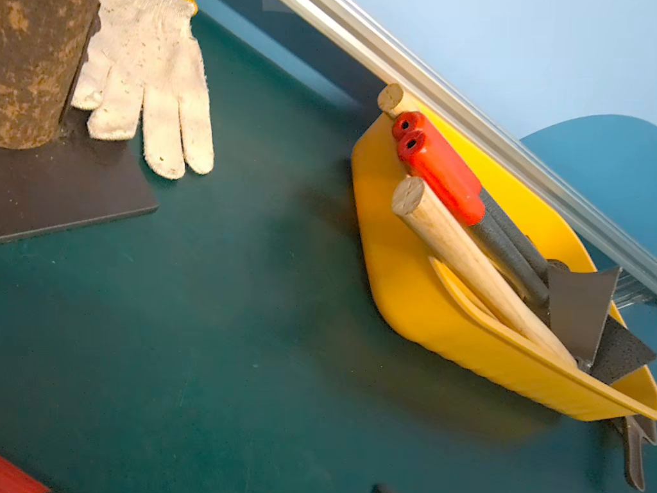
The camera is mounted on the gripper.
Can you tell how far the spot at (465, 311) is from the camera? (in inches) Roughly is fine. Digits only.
12
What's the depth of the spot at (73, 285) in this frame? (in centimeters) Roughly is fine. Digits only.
19
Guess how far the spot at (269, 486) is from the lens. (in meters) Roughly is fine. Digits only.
0.22
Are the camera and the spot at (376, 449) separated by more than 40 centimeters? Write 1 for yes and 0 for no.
0
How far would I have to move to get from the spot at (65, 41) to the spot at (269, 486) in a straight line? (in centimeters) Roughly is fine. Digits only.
22
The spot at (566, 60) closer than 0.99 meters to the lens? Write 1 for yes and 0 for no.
1
